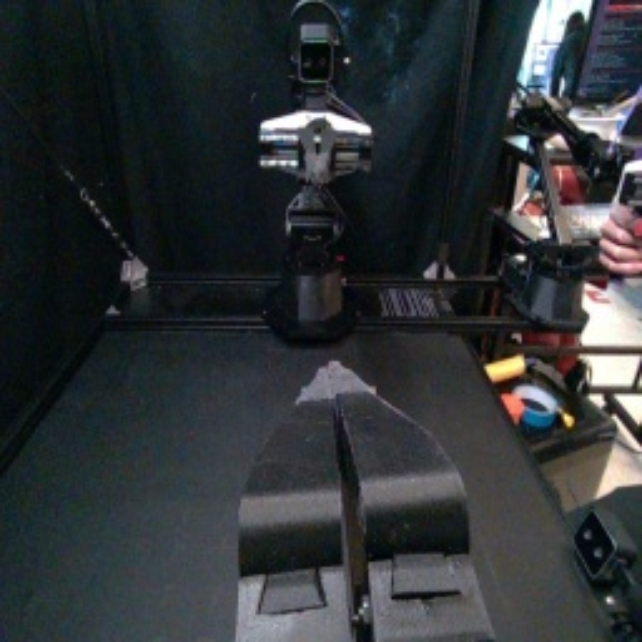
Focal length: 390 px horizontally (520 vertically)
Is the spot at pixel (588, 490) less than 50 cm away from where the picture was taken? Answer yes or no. No.
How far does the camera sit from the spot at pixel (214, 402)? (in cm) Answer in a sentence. That's 61.8 cm.
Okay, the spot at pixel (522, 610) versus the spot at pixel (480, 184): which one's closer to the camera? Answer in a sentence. The nearer one is the spot at pixel (522, 610).
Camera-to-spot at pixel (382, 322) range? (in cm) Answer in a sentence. That's 78.9 cm.
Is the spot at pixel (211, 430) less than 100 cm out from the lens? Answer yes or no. Yes.
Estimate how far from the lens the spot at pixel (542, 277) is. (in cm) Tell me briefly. About 76.6 cm.
